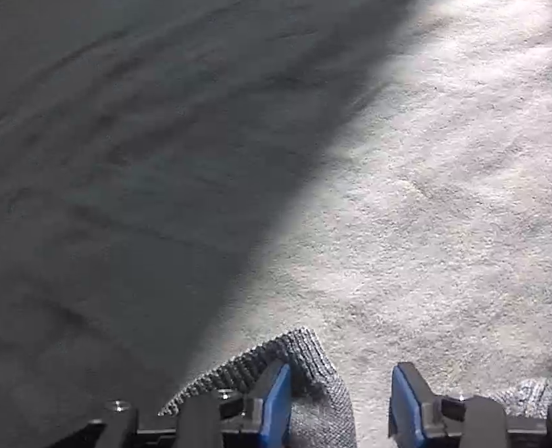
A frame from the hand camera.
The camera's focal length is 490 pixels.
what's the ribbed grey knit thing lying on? it's lying on a pale, soft-looking fabric surface.
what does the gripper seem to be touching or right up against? a grey knitted fabric item
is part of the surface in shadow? yes, the left side is in dark shadow.
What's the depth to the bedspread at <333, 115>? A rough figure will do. 9 inches.
